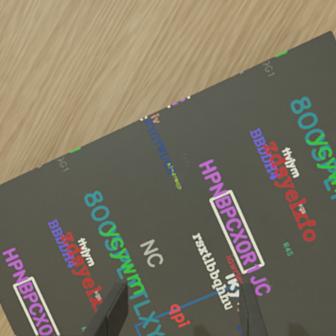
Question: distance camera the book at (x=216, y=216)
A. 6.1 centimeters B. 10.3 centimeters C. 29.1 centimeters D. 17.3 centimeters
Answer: D. 17.3 centimeters

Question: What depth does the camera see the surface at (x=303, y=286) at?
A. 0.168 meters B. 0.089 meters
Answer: A. 0.168 meters

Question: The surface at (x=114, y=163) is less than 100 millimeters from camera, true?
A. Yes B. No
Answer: B. No

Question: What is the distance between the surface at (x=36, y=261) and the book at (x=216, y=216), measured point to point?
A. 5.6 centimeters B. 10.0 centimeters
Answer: B. 10.0 centimeters

